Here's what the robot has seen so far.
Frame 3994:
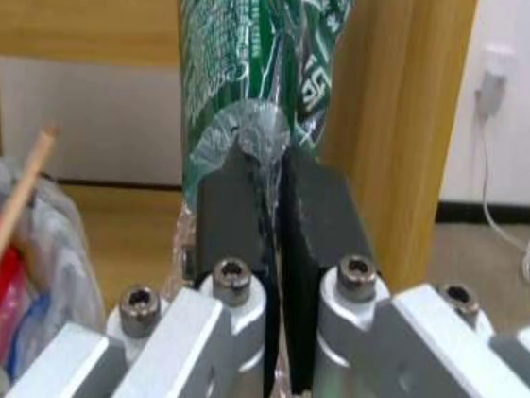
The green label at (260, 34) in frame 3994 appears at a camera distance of 0.14m.
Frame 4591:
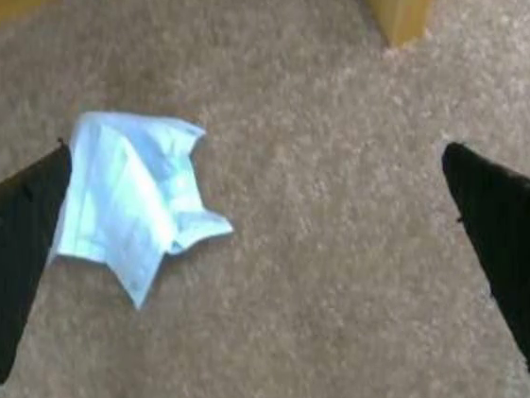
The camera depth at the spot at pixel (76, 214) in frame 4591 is 0.29m.
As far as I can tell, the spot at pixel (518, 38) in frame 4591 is 0.32m from the camera.
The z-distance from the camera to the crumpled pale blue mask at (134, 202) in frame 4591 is 0.28m.
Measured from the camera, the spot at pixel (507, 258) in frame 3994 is 1.29m away.
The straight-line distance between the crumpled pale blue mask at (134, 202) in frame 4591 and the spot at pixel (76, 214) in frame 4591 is 0.04m.
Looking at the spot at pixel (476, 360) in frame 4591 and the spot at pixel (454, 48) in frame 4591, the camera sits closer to the spot at pixel (476, 360) in frame 4591.
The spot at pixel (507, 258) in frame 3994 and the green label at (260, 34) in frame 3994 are 1.33m apart.
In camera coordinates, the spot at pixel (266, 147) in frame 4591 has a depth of 0.32m.
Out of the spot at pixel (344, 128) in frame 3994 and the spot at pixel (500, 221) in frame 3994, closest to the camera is the spot at pixel (344, 128) in frame 3994.
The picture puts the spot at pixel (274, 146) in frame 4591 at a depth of 0.32m.
